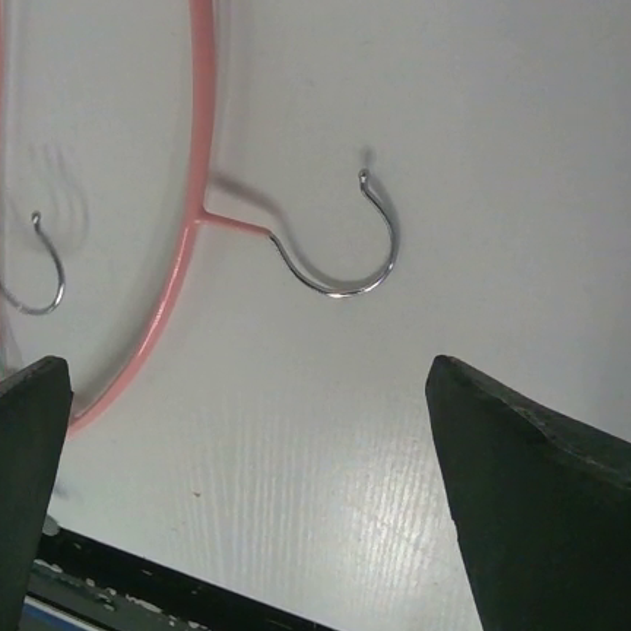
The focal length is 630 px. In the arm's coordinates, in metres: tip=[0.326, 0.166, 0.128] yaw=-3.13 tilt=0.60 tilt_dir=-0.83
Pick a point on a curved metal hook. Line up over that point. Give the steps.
Curved metal hook: pixel (376, 279)
Where the gripper would land: (373, 217)
Offset right in the image ≈ 0.003 m
Offset up in the image ≈ -0.026 m
Image right, in the arm's axes = (cos(yaw), sin(yaw)) = (cos(-3.13), sin(-3.13)) = (-1.000, -0.012)
Image up, in the arm's axes = (-sin(yaw), cos(yaw)) = (0.012, -1.000)
Move = offset right × image right + offset up × image up = 0.003 × (-1.000, -0.012) + (-0.026) × (0.012, -1.000) = (-0.003, 0.026) m
Goal = tip + move = (0.326, 0.166) + (-0.003, 0.026) = (0.323, 0.192) m
Distance to move = √((-0.003)² + 0.026²) = 0.026 m
Already lined up (within 0.02 m)? 0.026 ≥ 0.02, so no
